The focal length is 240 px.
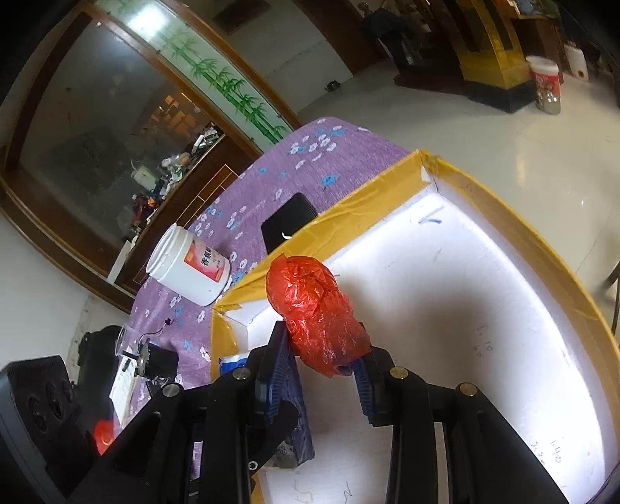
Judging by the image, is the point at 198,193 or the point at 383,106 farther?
the point at 383,106

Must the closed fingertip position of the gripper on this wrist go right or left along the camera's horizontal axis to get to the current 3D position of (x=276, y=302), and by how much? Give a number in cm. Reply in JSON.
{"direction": "left", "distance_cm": 2.0}

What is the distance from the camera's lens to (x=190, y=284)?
0.957ft

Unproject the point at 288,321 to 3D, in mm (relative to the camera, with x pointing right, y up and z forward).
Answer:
(-12, -25, 106)

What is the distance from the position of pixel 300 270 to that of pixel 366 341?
1.76 inches

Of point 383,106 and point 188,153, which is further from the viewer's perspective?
point 383,106

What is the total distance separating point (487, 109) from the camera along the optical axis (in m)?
1.157

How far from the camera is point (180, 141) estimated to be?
0.958 m

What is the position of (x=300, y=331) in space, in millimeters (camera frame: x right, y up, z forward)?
(-7, -28, 101)

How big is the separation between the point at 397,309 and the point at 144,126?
1.394 meters

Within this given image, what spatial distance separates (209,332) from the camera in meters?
0.278

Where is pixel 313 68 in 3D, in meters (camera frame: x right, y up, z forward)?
(-0.053, 3.452, 3.094)

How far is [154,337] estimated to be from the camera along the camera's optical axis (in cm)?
40.5

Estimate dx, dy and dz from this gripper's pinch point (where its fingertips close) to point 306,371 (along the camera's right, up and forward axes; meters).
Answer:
(-0.008, -0.041, 0.036)

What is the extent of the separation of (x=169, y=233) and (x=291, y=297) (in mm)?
274

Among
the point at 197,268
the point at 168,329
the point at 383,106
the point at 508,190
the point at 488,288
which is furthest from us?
the point at 383,106

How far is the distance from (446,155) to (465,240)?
1.458 metres

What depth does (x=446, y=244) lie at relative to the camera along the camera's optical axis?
0.146 metres

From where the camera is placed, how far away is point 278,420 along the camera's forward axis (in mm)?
97

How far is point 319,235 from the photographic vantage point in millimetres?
185

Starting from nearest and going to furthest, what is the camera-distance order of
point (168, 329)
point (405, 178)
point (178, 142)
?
1. point (405, 178)
2. point (168, 329)
3. point (178, 142)

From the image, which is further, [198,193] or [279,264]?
[198,193]

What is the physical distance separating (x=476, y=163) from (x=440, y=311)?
1.397 metres

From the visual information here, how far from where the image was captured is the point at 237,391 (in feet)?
0.225

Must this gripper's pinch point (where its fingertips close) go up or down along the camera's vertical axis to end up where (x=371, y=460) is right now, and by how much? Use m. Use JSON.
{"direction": "down", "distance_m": 0.078}

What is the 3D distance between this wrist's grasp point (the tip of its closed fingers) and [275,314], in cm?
9.4

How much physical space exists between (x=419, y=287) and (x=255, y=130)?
1228 mm
